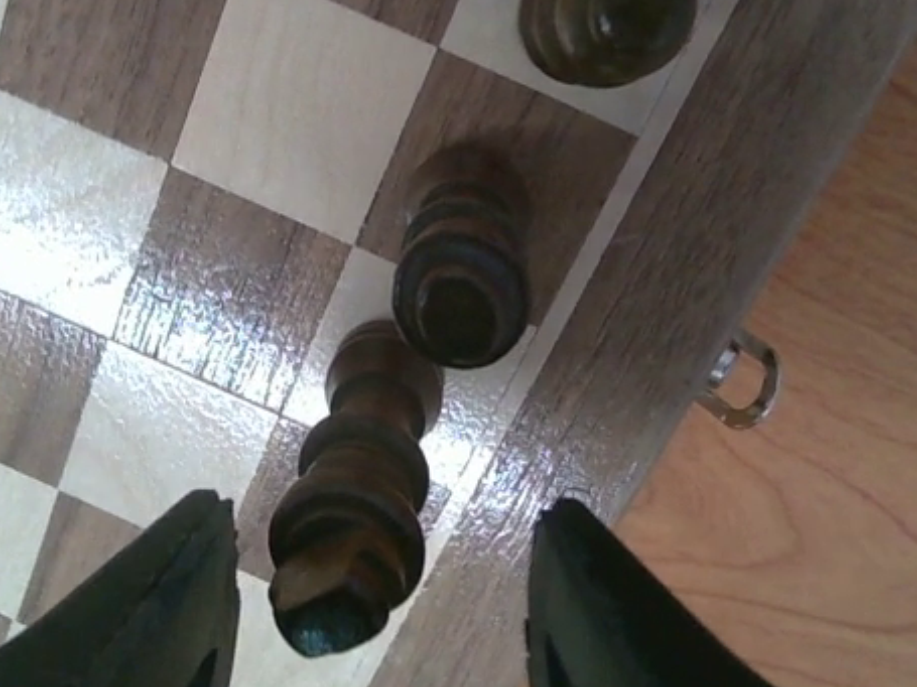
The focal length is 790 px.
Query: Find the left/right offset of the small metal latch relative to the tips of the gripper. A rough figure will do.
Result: Best guess: 54 mm right.
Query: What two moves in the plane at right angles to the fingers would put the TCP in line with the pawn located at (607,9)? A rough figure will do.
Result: About 18 mm right and 62 mm up.
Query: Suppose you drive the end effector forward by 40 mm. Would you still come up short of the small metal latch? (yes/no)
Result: No
